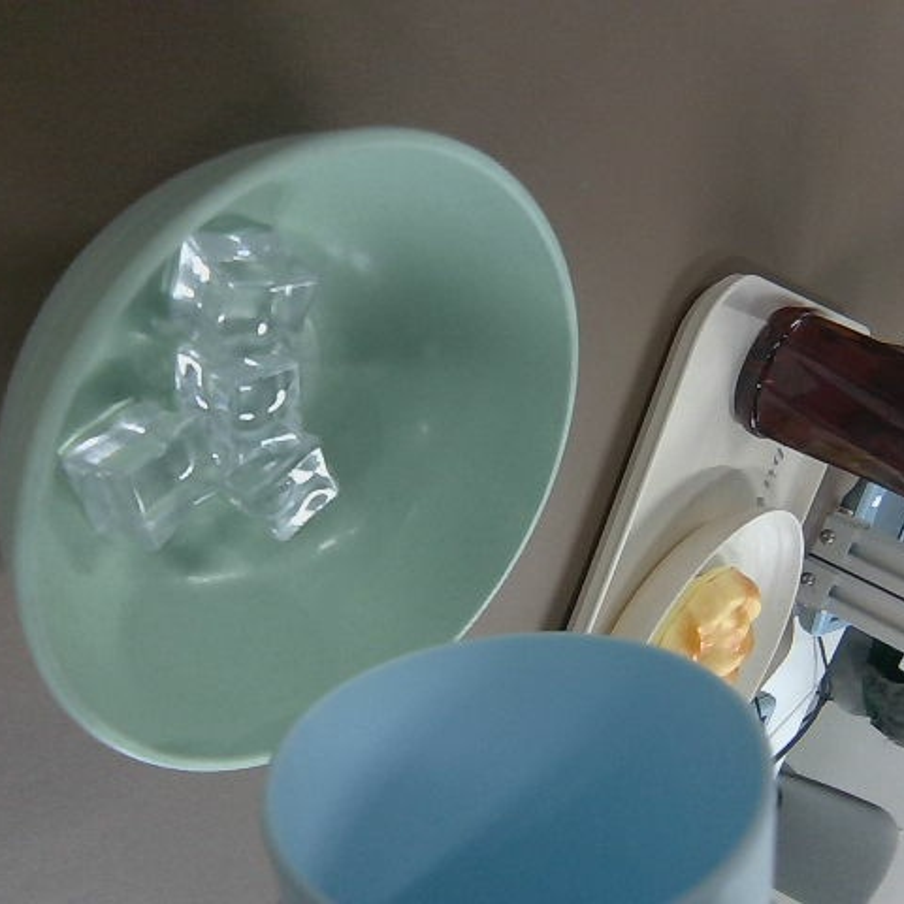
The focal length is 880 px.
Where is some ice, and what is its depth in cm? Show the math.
Position in the image: (140, 466)
Opposite edges: (87, 516), (204, 421)
Apparent span = √((204 − 87)² + (516 − 421)²) = 151 px
True span ≈ 3.4 cm
Depth = focal length × true span ÷ apparent span = 880 × 3.4 ÷ 151 = 19.8 cm
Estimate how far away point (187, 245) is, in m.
0.18
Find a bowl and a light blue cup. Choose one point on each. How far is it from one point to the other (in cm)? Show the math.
Bowl: at (185, 650), depth ≈ 20.5 cm
Light blue cup: at (524, 767), depth ≈ 15.9 cm
Offset across the image ≈ 7.7 cm
Depth offset = 20.5 − 15.9 = 4.6 cm
Straight-line distance = √(offset across the image² + depth offset²) = √(7.7² + 4.6²) = 9.0 cm
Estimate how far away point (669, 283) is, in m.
0.34
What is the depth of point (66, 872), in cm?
23.7
